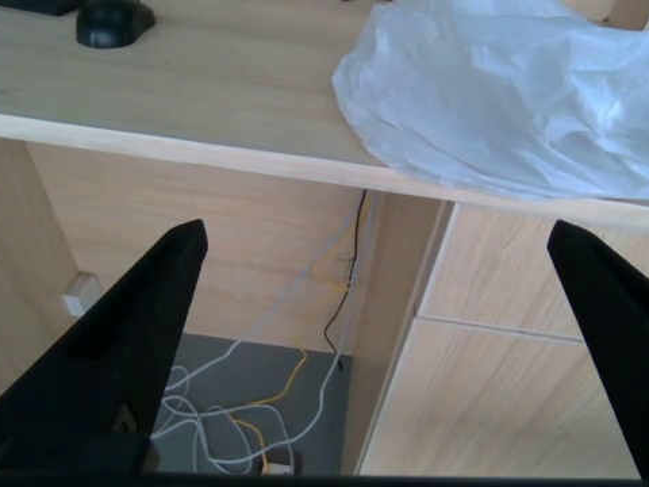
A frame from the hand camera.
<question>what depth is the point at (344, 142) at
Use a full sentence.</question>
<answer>From the lens, the point at (344, 142) is about 345 millimeters away.</answer>
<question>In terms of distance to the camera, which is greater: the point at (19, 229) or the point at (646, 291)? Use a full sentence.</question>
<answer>Looking at the point at (19, 229) and the point at (646, 291), the one further back is the point at (19, 229).</answer>
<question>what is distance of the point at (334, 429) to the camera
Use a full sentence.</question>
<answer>From where the picture was taken, the point at (334, 429) is about 1159 millimeters away.</answer>
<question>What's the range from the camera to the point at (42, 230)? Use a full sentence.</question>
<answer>Along the camera's viewing axis, the point at (42, 230) is 1045 millimeters out.</answer>
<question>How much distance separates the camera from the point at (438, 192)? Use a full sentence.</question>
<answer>The camera is separated from the point at (438, 192) by 326 millimeters.</answer>
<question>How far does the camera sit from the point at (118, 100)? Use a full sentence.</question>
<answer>The distance from the camera to the point at (118, 100) is 369 millimeters.</answer>
